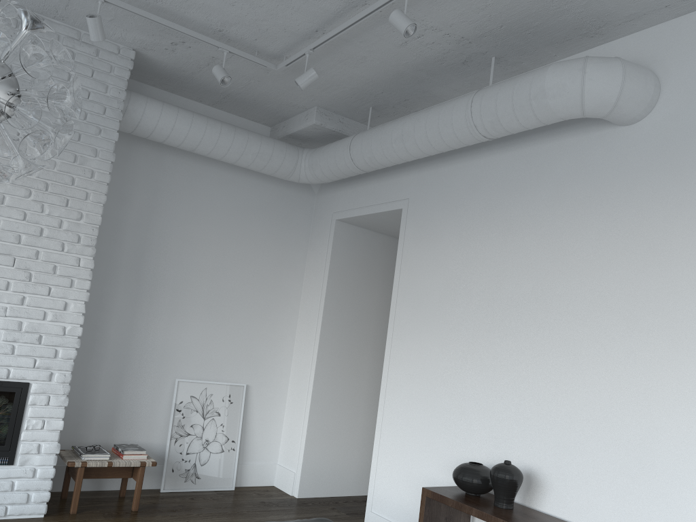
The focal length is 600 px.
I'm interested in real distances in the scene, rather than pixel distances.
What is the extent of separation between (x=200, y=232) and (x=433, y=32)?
2621mm

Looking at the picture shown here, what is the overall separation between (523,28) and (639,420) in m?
2.17

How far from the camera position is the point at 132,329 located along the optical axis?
4802 millimetres

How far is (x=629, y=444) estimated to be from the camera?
9.51 feet

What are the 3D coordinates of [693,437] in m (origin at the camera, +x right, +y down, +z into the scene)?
(1.53, 0.78, 2.67)

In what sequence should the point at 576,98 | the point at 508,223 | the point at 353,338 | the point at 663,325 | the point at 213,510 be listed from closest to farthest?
the point at 663,325
the point at 576,98
the point at 508,223
the point at 213,510
the point at 353,338

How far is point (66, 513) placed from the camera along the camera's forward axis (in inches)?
158

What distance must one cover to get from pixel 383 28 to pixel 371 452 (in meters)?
3.75

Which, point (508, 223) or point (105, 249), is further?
point (105, 249)

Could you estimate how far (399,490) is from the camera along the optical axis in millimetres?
4135

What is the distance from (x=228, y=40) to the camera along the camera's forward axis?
13.1ft

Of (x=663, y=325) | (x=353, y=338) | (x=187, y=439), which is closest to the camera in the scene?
(x=663, y=325)

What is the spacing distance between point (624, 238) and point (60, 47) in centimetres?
269

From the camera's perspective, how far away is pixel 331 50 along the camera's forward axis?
3945mm

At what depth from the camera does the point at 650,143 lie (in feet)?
10.2

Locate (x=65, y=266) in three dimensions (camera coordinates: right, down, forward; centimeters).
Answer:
(-187, 4, 400)

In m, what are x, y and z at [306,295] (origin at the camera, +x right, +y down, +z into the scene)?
(-0.38, 0.32, 5.62)

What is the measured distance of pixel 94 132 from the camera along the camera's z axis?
4.13 m

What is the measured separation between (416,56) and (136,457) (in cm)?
339

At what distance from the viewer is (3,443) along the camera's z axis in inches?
148

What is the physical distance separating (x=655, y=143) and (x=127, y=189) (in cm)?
376

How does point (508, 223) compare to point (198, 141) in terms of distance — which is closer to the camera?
point (508, 223)

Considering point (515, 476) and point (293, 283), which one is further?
point (293, 283)
